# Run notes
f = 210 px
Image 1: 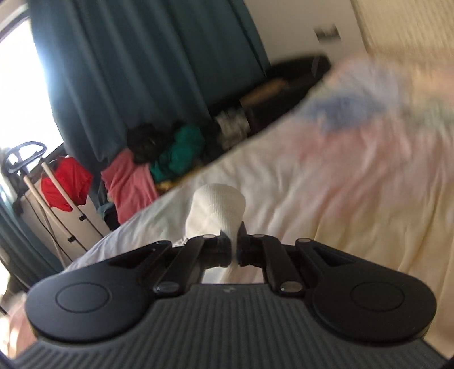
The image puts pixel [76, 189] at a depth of 35.8 inches.
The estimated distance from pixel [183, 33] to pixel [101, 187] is 44.4 inches.
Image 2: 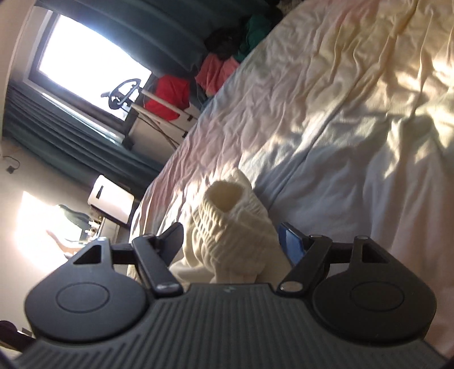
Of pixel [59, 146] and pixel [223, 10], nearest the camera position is pixel [223, 10].
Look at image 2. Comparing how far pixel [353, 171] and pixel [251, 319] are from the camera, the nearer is pixel [251, 319].
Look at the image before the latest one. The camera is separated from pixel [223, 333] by 1.6 inches.
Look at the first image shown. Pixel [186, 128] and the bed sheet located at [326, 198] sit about 33.3 inches from each other.
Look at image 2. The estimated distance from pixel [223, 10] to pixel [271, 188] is 60.0 inches.
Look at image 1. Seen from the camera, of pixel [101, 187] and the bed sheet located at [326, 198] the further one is pixel [101, 187].
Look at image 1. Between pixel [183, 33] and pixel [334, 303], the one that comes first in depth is pixel [334, 303].
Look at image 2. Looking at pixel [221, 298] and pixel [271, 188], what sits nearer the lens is pixel [221, 298].
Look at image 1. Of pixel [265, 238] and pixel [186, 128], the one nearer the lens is pixel [265, 238].
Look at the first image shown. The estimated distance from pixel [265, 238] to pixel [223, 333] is 2.2 inches.
